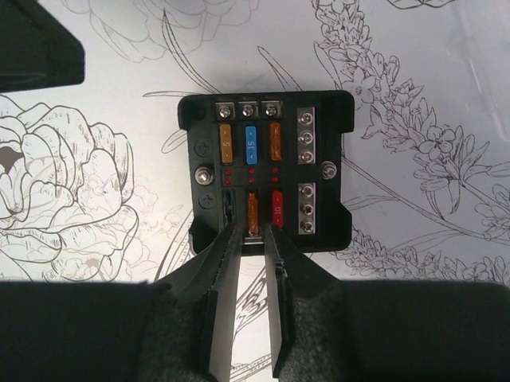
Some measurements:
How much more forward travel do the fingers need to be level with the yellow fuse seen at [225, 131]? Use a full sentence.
Along where the gripper points, the separation between its tips and the yellow fuse seen at [225, 131] is 4.5 cm.

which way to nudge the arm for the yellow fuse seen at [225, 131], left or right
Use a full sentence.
In the photo, the yellow fuse seen at [225, 131] is found to the left of the gripper.

